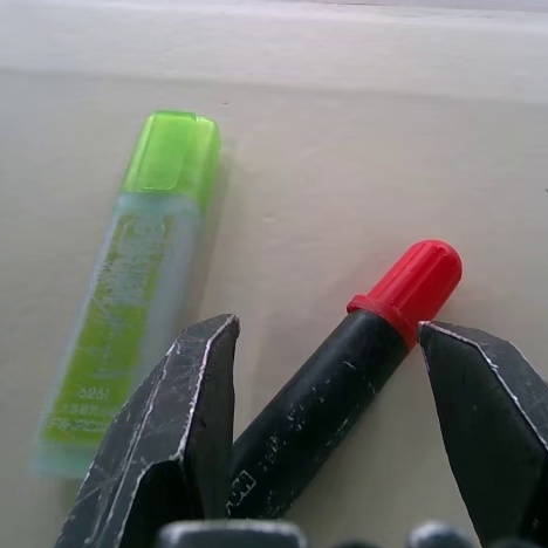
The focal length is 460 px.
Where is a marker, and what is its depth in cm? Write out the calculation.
Pixel: (308, 418)
Opposite edges: (310, 358), (368, 404)
Size in the image = sqrt((368 - 310)^2 + (404 - 358)^2) = 74 px
Actual size: about 1.7 cm
Depth = focal length * actual size / size in the image = 460 * 1.7 / 74 = 10.6 cm
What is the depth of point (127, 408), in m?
0.066
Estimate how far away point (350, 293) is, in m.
0.132
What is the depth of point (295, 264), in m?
0.135
